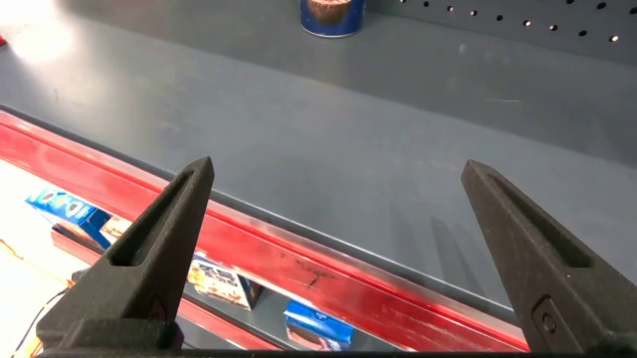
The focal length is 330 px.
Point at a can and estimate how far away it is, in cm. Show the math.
Location: (330, 16)
Endpoints: (301, 18), (361, 18)
Size in the image = 361 - 301 = 60 px
Physical size: about 6.1 cm
Depth = focal length * physical size / size in the image = 330 * 6.1 / 60 = 33.5 cm
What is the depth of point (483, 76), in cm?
29.7
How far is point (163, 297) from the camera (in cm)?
8.0
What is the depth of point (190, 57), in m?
0.29
